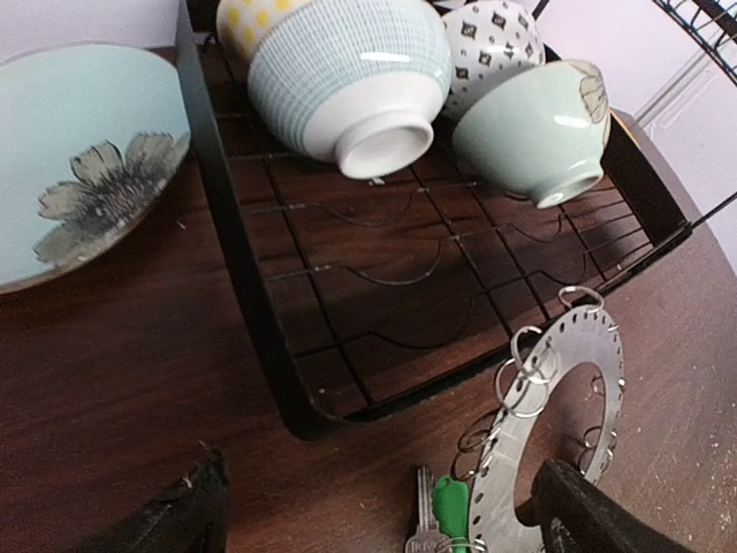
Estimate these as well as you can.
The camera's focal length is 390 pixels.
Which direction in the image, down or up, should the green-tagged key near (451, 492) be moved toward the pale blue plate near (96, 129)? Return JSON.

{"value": "up"}

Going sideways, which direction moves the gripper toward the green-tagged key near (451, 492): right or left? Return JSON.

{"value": "right"}

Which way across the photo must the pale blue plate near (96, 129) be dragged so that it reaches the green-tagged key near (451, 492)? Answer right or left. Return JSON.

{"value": "right"}

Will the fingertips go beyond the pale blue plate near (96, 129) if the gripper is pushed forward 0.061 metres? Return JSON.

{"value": false}

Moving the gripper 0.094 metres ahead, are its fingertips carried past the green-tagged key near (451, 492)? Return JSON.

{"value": true}

